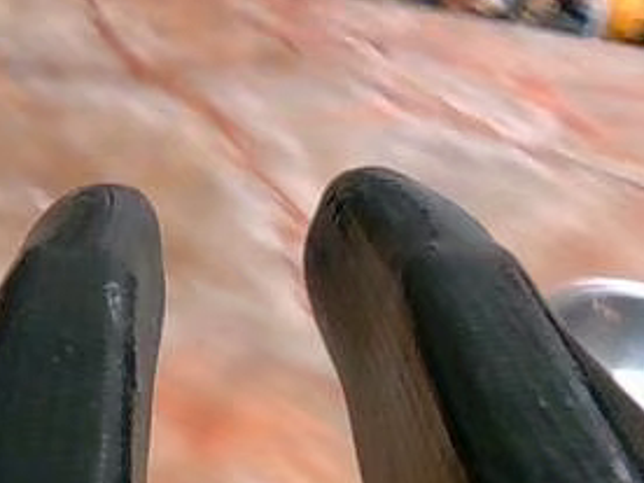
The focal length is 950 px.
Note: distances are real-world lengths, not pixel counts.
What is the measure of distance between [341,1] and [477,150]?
13.22 inches

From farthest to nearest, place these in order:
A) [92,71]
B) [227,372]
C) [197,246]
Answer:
[92,71]
[197,246]
[227,372]

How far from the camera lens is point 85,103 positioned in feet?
1.734

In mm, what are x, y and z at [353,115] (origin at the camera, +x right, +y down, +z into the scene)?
(19, -81, 614)

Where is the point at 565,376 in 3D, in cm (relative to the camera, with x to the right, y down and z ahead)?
(1.6, 0.9, 7.0)

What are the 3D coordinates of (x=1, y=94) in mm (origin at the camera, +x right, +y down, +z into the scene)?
(-183, -83, 515)

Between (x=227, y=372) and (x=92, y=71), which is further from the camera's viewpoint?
(x=92, y=71)

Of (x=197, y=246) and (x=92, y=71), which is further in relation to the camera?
(x=92, y=71)

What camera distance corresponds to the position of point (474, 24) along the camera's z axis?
0.921 meters

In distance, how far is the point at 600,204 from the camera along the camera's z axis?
571mm

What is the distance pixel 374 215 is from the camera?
92mm

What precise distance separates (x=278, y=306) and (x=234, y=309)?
0.77 inches

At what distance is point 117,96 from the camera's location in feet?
1.807

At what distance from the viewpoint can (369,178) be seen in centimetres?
10.1

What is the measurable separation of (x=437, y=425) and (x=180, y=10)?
2.436 ft

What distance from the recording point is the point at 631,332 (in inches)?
14.73

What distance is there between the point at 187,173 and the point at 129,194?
1.261ft

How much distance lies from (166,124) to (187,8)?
0.940 ft

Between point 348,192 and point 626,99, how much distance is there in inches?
31.07

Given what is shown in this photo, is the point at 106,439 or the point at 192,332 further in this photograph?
the point at 192,332

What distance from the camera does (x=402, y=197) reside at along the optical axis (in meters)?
0.096

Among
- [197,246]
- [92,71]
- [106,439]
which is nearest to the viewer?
[106,439]

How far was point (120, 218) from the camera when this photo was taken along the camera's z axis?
88mm
